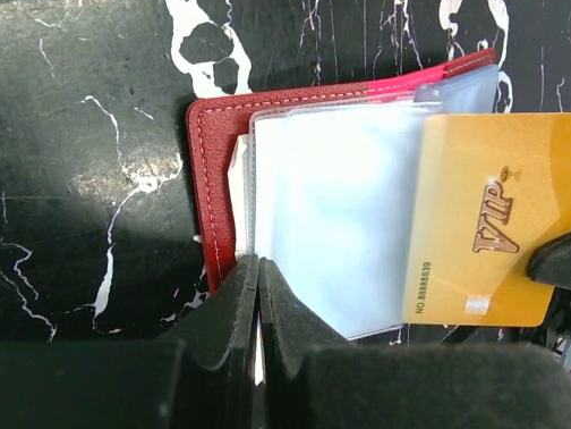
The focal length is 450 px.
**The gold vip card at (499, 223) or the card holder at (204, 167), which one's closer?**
the card holder

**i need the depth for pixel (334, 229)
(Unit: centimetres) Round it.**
approximately 15 cm

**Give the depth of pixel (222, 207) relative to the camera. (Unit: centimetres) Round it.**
approximately 14 cm

